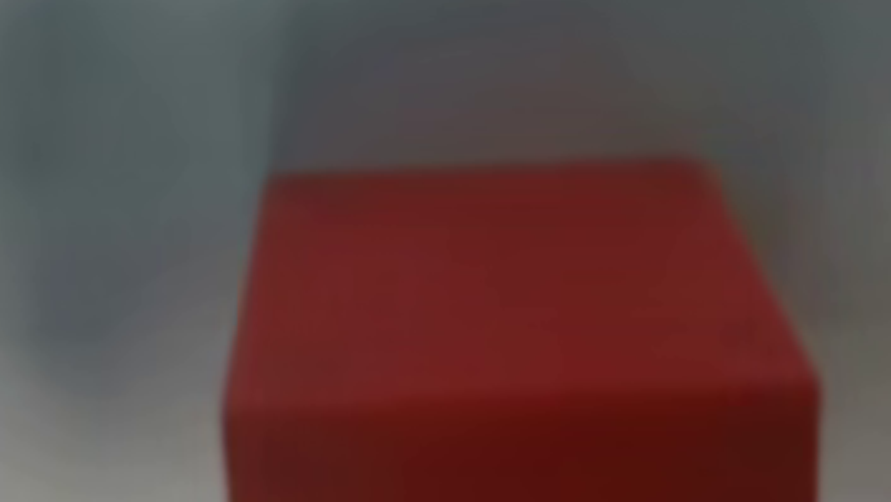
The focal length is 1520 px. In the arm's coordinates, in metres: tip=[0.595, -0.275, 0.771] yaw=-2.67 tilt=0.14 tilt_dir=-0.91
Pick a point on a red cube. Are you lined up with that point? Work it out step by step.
Red cube: at (513, 407)
Where the gripper would land: (452, 442)
Offset right in the image ≈ 0.004 m
Offset up in the image ≈ 0.010 m
Image right, in the arm's axes = (cos(yaw), sin(yaw)) = (cos(-2.67), sin(-2.67)) = (-0.891, -0.454)
Image up, in the arm's axes = (-sin(yaw), cos(yaw)) = (0.454, -0.891)
Move = offset right × image right + offset up × image up = 0.004 × (-0.891, -0.454) + 0.010 × (0.454, -0.891) = (0.001, -0.011) m
New position = tip + move = (0.595, -0.275) + (0.001, -0.011) = (0.596, -0.286) m
Length of the move = √(0.001² + (-0.011)²) = 0.011 m
Lined up (within 0.02 m)? 0.011 < 0.02, so yes
